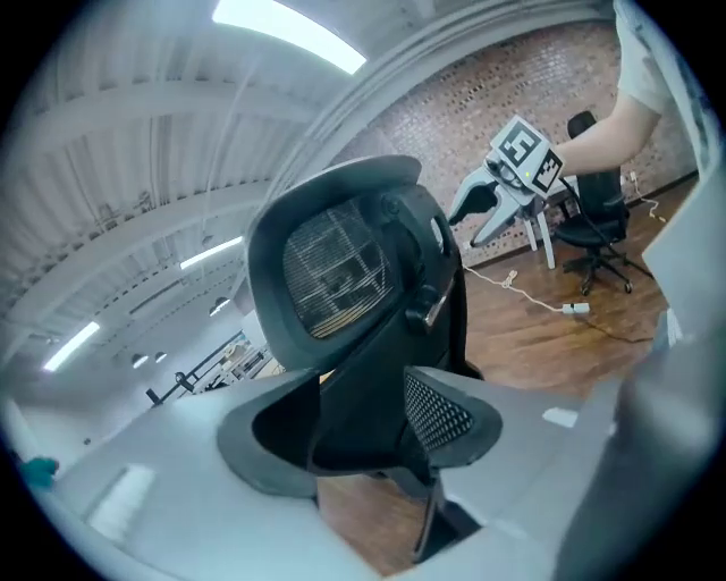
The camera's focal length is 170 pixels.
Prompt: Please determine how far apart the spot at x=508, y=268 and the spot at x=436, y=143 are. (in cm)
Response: Somewhere around 175.9 centimetres.

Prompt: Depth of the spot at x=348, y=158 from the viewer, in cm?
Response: 216.4 centimetres.

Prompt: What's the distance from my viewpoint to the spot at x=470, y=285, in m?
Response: Close to 1.960 metres.

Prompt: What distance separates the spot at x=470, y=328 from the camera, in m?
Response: It's about 1.438 metres away.

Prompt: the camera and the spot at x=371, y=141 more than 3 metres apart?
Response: No

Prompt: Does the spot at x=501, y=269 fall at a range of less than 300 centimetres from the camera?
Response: Yes

